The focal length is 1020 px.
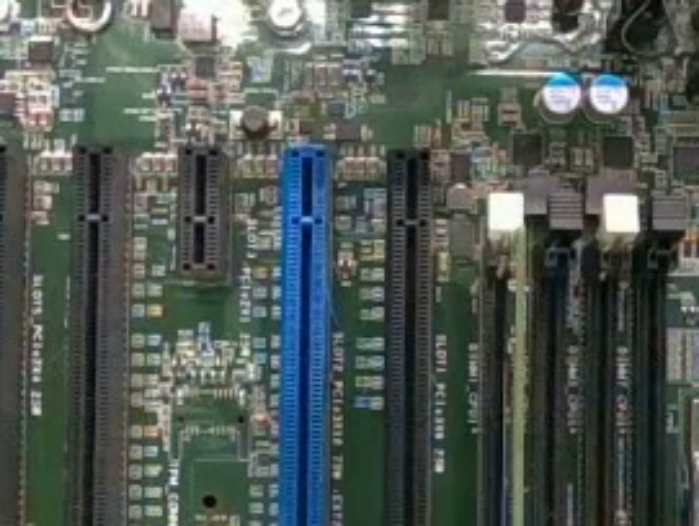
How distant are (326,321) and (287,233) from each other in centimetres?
1.9

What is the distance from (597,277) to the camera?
0.204 meters

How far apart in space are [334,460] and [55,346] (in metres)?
0.061

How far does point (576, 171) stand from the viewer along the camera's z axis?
212 mm

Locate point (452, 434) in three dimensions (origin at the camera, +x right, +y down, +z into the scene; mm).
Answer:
(21, 35, 205)

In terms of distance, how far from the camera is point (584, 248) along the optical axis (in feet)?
0.664

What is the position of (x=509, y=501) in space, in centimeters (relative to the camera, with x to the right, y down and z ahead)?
(3.2, 4.8, 20.1)

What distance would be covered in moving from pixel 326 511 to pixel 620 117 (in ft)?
0.333

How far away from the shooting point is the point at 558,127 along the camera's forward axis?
0.213 m

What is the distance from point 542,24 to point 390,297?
6.6cm

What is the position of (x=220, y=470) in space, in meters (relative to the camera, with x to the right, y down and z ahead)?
(-0.026, 0.042, 0.208)

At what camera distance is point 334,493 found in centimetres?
20.5

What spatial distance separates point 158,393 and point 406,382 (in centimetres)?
5.0

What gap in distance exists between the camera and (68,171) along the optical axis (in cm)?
21.9

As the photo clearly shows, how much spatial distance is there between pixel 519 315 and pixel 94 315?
0.086 metres

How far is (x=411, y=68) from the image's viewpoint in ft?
0.712

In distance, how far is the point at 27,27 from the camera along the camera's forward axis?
22.3cm

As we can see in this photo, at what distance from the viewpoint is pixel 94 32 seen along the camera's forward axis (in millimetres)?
222
